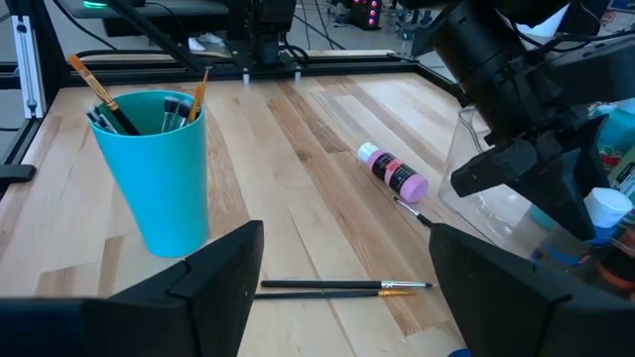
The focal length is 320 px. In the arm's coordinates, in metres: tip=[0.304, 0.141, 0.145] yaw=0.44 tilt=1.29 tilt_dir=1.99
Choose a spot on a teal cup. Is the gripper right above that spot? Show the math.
Teal cup: at (155, 160)
Spot straight below the gripper: below the picture
Error right in the picture ≈ -0.121 m
Error up in the picture ≈ 0.112 m
Picture right, in the arm's axes = (cos(yaw), sin(yaw)) = (cos(0.44), sin(0.44)) = (0.905, 0.426)
Picture up, in the arm's axes = (-sin(yaw), cos(yaw)) = (-0.426, 0.905)
Move = error right × picture right + error up × picture up = -0.121 × (0.905, 0.426) + 0.112 × (-0.426, 0.905) = (-0.157, 0.050) m
Goal = tip + move = (0.304, 0.141) + (-0.157, 0.050) = (0.147, 0.191) m
Length of the move = √((-0.157)² + 0.050²) = 0.165 m
Lined up (within 0.02 m)? 0.165 ≥ 0.02, so no
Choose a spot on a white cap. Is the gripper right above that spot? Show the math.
White cap: at (609, 204)
Spot straight below the gripper: below the picture
Error right in the picture ≈ 0.208 m
Error up in the picture ≈ 0.101 m
Picture right, in the arm's axes = (cos(yaw), sin(yaw)) = (cos(0.44), sin(0.44)) = (0.905, 0.426)
Picture up, in the arm's axes = (-sin(yaw), cos(yaw)) = (-0.426, 0.905)
Move = error right × picture right + error up × picture up = 0.208 × (0.905, 0.426) + 0.101 × (-0.426, 0.905) = (0.145, 0.180) m
Goal = tip + move = (0.304, 0.141) + (0.145, 0.180) = (0.449, 0.321) m
Length of the move = √(0.145² + 0.180²) = 0.231 m
Lined up (within 0.02 m)? 0.231 ≥ 0.02, so no
